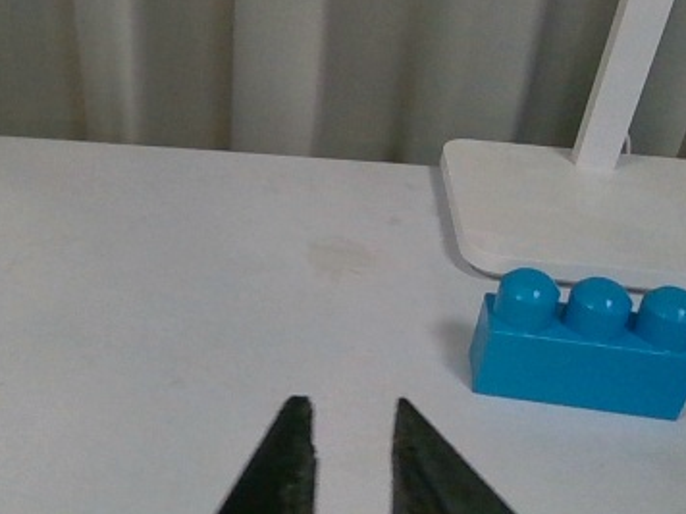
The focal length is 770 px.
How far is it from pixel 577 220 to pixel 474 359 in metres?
0.168

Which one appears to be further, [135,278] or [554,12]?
[554,12]

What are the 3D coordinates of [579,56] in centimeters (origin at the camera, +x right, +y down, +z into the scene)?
(18.5, -15.8, 63.3)

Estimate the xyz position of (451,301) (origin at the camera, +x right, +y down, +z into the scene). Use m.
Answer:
(0.061, 0.026, 0.446)

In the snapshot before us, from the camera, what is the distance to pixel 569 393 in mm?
373

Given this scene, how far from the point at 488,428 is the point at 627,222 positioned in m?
0.219

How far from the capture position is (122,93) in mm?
602

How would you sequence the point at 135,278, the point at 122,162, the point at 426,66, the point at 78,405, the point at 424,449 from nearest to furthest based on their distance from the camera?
the point at 424,449 < the point at 78,405 < the point at 135,278 < the point at 122,162 < the point at 426,66

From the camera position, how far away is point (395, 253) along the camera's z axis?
48.6 centimetres

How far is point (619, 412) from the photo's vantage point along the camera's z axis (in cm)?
37.6

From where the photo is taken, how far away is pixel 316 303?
43.0 centimetres

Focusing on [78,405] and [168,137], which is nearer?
[78,405]

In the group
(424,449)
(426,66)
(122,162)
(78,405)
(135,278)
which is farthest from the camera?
(426,66)

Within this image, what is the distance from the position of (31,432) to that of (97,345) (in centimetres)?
6.4

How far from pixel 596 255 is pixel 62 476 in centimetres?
32.6

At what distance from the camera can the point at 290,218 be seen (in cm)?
50.9

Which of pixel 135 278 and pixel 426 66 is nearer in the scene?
pixel 135 278

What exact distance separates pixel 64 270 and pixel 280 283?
125mm

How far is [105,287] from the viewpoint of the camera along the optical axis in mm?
421

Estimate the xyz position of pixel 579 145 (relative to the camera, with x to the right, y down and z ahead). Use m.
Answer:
(0.168, -0.080, 0.573)

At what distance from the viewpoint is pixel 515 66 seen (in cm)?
61.1

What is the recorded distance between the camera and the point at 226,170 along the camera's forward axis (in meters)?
0.564

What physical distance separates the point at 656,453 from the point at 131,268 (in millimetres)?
289
